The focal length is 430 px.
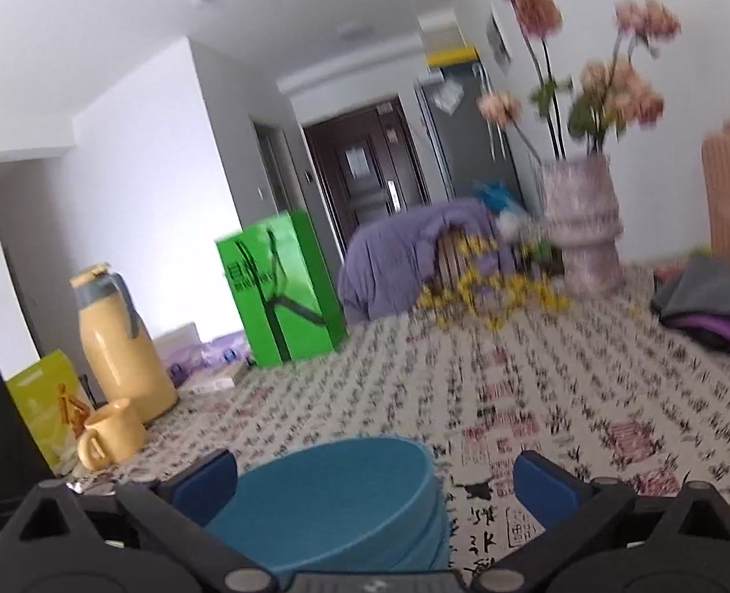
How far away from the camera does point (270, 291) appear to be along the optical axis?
828 mm

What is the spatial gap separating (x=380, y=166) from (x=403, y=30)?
5.633 ft

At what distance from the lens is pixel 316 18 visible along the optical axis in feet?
10.644

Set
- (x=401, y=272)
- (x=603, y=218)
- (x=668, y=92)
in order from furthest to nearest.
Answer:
(x=401, y=272)
(x=668, y=92)
(x=603, y=218)

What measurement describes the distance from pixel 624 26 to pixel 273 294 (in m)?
0.790

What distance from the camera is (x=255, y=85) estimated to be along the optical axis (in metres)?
4.004

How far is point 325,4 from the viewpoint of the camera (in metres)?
3.004

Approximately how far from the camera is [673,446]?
0.929ft

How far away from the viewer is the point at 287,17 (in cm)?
306.4

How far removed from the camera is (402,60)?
4655 millimetres

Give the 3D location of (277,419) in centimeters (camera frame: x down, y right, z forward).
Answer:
(17.5, -12.8, 60.1)

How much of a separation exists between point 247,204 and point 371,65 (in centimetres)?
266.3

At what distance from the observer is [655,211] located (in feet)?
3.347

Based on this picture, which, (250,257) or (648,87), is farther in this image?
(250,257)

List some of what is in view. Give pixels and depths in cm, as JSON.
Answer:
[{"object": "blue bowls", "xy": [341, 502], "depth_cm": 28.5}]

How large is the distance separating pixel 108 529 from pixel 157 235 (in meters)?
3.603

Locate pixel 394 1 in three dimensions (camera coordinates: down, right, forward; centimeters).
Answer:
(-268.3, 23.8, 322.9)

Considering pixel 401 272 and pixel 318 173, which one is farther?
pixel 318 173
